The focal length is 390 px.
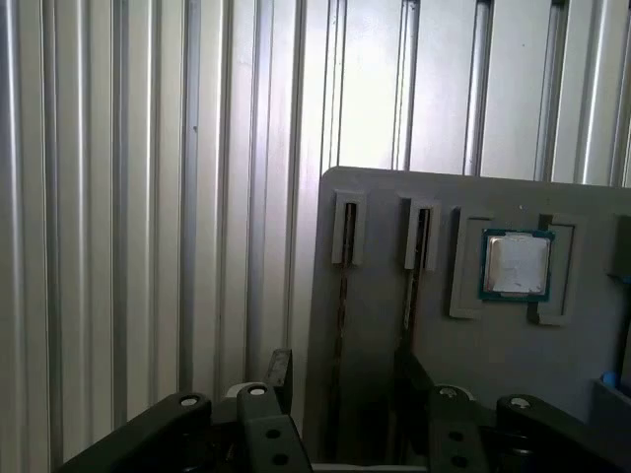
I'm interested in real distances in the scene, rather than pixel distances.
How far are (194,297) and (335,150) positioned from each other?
0.376 feet

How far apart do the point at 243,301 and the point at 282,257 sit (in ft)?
0.111

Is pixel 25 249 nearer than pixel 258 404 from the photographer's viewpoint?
No

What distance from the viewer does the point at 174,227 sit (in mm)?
219

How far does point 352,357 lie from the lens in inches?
8.57

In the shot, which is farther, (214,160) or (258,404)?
(214,160)

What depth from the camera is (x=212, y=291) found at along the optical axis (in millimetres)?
222

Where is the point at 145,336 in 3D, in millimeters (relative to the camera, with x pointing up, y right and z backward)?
(-56, -99, -226)

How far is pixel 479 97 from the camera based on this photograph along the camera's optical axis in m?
0.208

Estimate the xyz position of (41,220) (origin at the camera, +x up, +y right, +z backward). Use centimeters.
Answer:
(1.2, -15.7, -22.1)

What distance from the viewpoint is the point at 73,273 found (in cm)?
22.4

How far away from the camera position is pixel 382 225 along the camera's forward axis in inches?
8.24

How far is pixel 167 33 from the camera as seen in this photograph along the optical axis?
21.1 centimetres

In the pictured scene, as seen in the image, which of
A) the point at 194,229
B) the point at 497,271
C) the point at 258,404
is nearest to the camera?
the point at 258,404

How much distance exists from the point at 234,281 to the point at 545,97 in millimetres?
197

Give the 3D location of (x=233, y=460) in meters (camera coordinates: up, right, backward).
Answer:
(-0.058, -0.022, -0.102)

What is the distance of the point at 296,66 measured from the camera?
20.9cm

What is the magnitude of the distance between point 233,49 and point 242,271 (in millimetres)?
121

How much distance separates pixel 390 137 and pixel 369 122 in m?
0.014

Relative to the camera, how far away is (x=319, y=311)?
216 millimetres

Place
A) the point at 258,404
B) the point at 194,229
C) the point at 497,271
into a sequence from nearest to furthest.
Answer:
the point at 258,404
the point at 497,271
the point at 194,229

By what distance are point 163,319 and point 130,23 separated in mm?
166

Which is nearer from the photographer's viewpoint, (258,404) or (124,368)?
(258,404)
